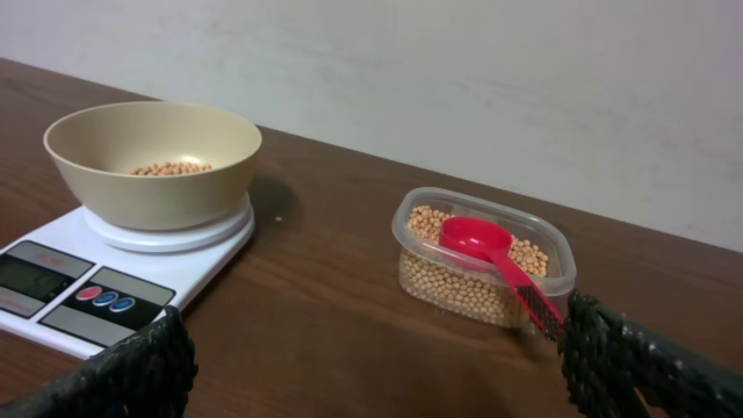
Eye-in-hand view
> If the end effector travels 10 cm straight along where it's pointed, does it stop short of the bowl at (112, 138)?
yes
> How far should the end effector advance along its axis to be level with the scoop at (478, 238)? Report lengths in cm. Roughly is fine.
~24 cm
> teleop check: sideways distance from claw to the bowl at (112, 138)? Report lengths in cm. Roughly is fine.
25 cm left
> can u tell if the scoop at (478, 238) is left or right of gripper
right
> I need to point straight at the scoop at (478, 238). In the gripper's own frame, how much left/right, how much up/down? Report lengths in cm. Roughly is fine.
10 cm right, 10 cm down
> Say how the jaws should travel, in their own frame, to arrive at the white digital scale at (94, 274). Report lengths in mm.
210 mm left, 95 mm down, 165 mm forward
